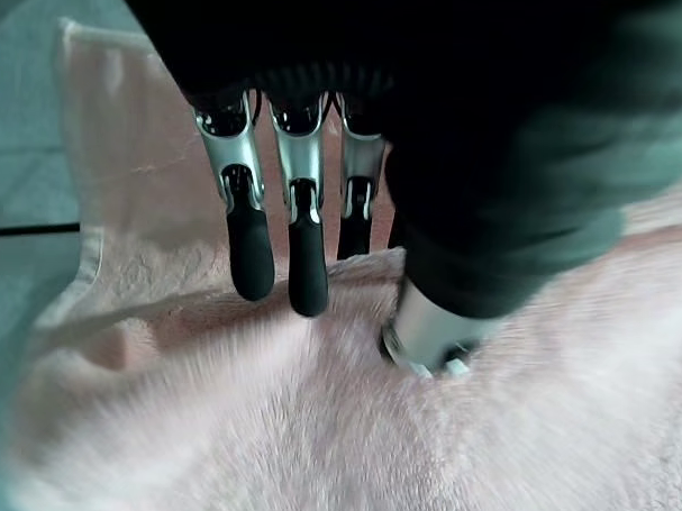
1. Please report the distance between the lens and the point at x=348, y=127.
The point at x=348, y=127 appears at a camera distance of 0.128 m.
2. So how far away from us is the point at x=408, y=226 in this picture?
In camera coordinates, the point at x=408, y=226 has a depth of 0.074 m.
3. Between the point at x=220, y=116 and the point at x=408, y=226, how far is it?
Measured point to point, the point at x=408, y=226 and the point at x=220, y=116 are 0.076 m apart.
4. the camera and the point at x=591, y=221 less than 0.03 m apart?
no
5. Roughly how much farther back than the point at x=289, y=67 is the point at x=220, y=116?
Compared with the point at x=289, y=67, the point at x=220, y=116 is farther from the lens by 0.050 m.
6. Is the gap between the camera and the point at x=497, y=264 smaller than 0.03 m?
no
